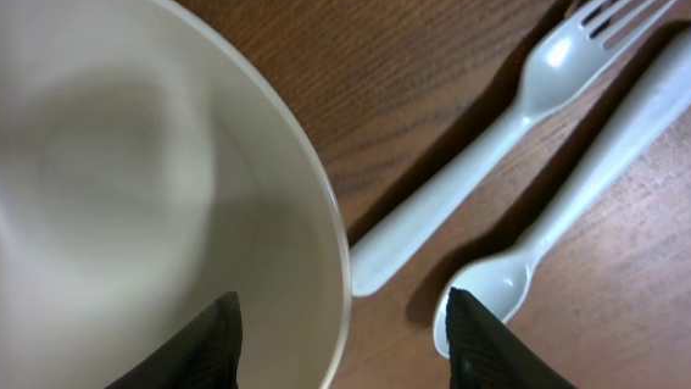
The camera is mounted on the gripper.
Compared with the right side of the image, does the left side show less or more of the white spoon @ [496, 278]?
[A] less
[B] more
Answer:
[A] less
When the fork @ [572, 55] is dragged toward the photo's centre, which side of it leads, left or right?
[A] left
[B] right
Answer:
[A] left
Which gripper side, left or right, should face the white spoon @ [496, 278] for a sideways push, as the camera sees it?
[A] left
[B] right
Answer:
[B] right
